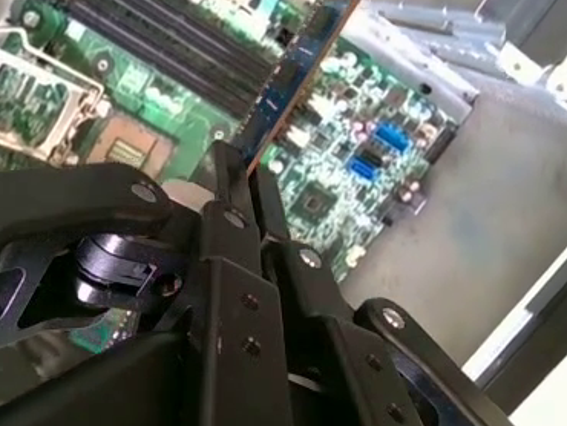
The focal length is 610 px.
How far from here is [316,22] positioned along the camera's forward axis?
16.7 cm

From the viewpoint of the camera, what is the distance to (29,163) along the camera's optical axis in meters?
0.330

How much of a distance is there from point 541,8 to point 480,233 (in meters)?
0.146

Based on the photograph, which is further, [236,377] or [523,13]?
[523,13]

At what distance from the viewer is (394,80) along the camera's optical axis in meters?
0.354

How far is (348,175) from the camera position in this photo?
0.370m

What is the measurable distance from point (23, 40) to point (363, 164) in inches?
7.82

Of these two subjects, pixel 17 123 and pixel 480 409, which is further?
pixel 17 123

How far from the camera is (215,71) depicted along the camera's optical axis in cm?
32.7

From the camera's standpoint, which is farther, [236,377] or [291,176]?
[291,176]

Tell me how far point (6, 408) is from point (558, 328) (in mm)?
221

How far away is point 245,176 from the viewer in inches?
5.92

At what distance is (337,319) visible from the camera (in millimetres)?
101

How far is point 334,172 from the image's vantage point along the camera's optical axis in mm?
368

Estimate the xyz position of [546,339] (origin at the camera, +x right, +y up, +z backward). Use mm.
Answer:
(97, -47, -239)

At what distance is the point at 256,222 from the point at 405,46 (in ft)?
0.821

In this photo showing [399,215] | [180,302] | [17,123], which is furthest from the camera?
[399,215]

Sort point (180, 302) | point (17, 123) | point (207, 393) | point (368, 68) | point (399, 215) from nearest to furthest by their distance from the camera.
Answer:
point (207, 393) < point (180, 302) < point (17, 123) < point (368, 68) < point (399, 215)

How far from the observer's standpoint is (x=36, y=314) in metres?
0.097

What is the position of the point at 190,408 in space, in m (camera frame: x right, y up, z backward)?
(-0.011, -0.023, -0.070)

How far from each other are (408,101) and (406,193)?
0.177 feet

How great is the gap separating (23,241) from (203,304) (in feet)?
0.090

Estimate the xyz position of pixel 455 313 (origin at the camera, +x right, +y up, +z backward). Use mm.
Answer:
(82, -48, -304)
